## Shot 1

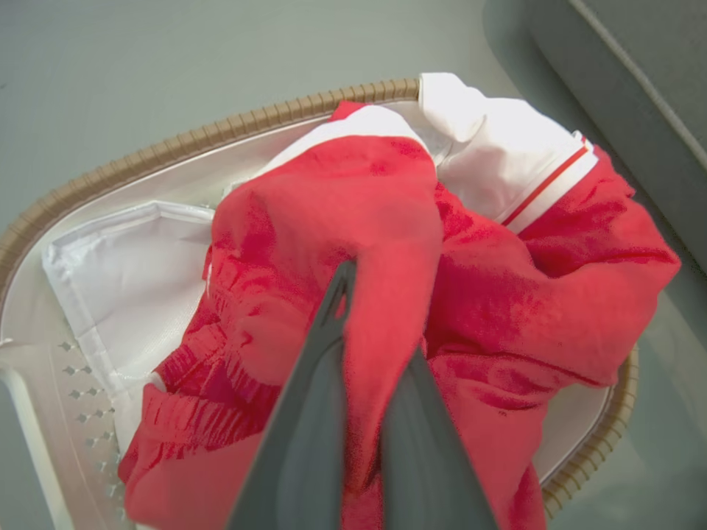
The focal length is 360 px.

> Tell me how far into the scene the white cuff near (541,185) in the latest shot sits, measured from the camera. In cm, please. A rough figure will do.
19
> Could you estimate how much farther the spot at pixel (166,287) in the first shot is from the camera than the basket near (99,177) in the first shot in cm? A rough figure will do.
6
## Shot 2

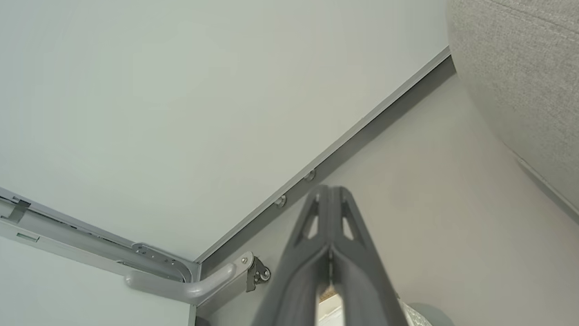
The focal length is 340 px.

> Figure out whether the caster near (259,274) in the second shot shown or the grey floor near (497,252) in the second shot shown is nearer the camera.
grey floor
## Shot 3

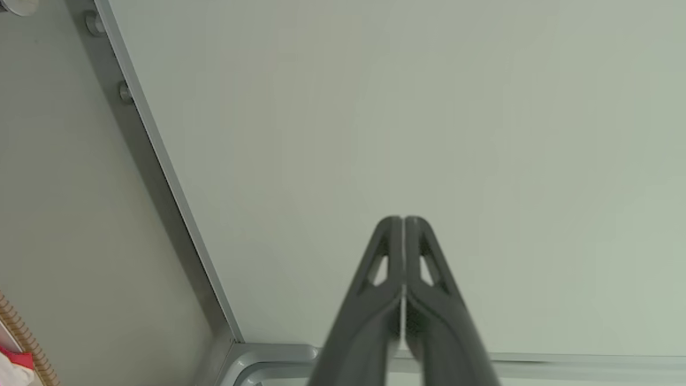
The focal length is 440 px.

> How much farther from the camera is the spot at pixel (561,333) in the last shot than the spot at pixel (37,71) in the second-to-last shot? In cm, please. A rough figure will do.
19
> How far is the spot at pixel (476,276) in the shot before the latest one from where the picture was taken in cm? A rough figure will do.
46
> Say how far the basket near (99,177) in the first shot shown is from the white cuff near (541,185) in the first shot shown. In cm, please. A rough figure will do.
23
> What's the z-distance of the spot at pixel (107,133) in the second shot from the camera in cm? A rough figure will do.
67
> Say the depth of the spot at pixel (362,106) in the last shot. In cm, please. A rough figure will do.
60
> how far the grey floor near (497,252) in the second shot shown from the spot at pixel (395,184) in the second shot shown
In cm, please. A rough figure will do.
24
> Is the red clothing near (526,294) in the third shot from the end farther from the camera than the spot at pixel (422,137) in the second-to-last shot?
no
